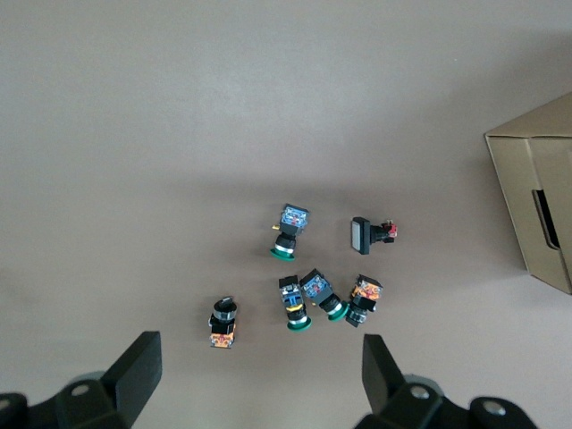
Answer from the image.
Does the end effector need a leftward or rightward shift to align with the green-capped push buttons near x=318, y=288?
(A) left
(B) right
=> (B) right
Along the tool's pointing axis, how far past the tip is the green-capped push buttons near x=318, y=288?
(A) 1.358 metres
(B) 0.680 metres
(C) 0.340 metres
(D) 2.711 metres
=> (C) 0.340 metres
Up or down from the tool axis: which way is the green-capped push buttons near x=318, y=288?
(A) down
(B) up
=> (A) down
